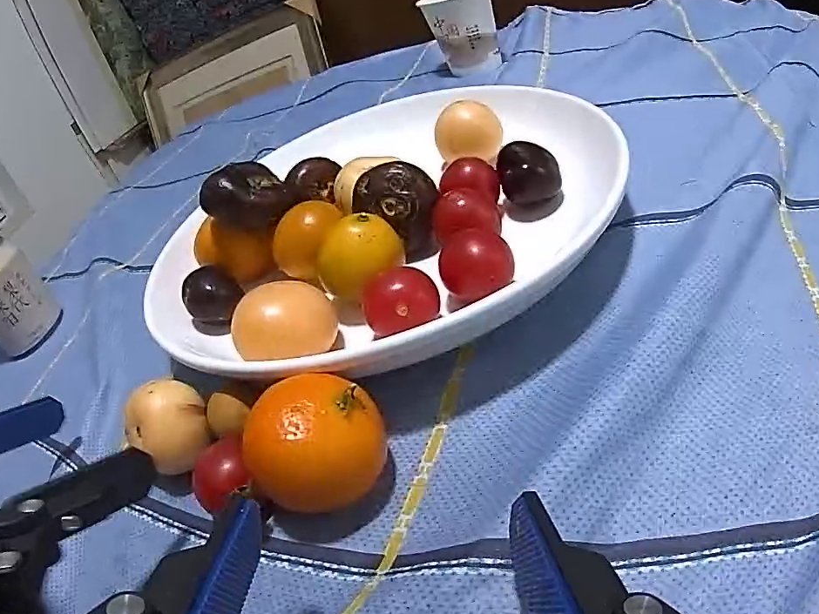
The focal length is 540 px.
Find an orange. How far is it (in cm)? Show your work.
Location: (314, 433)
Edges: (242, 452), (384, 433)
Apparent span = √((384 - 242)² + (452 - 433)²) = 143 px
True span ≈ 4.4 cm
Distance = focal length × true span / apparent span = 540 × 4.4 / 143 = 16.6 cm
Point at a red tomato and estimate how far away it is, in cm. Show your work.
Location: (401, 299)
Edges: (363, 311), (434, 286)
Apparent span = √((434 - 363)² + (311 - 286)²) = 75 px
True span ≈ 2.7 cm
Distance = focal length × true span / apparent span = 540 × 2.7 / 75 = 19.4 cm
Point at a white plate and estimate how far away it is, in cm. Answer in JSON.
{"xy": [575, 130], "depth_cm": 25.1}
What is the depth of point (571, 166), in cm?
24.6
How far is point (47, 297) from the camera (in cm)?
38.1
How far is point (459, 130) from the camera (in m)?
0.274
